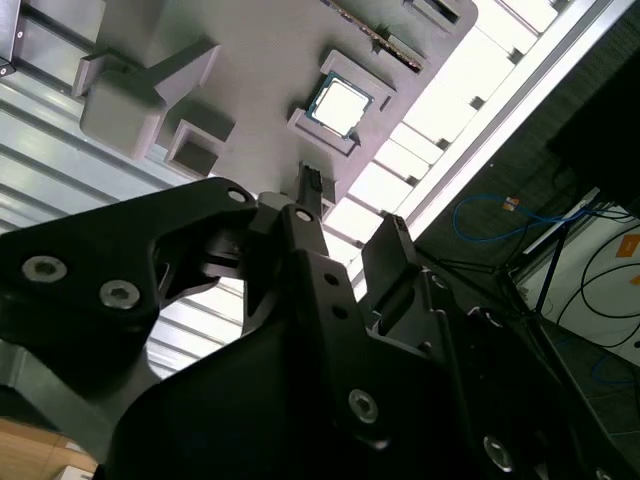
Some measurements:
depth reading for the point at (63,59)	0.291 metres.
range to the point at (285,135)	0.315 metres.
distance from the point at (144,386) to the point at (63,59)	0.319 metres.
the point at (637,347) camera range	1.537 metres.
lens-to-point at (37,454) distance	0.819 metres.
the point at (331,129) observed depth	0.301 metres.
